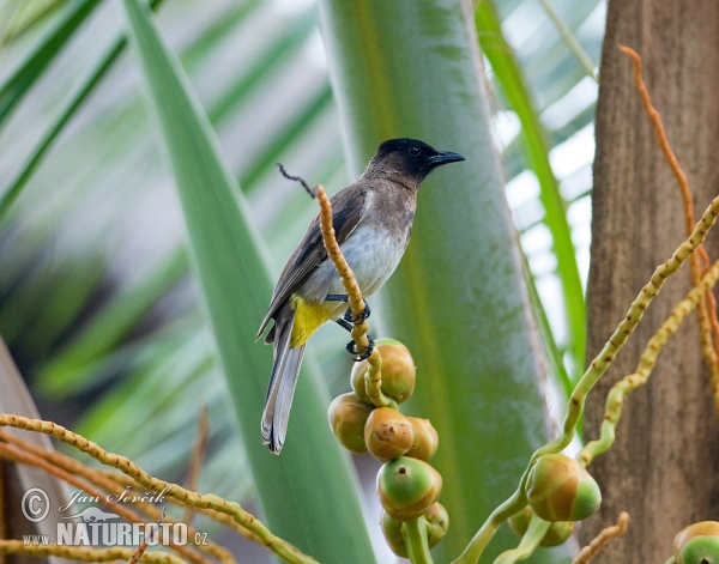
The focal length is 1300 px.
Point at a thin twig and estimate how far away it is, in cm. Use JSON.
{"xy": [345, 283], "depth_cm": 57.1}
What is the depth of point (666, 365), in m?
0.831
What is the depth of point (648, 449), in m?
0.803
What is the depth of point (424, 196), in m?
0.803
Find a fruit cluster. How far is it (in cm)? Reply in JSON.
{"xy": [392, 444], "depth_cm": 59.7}
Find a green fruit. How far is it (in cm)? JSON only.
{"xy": [562, 489], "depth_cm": 56.7}
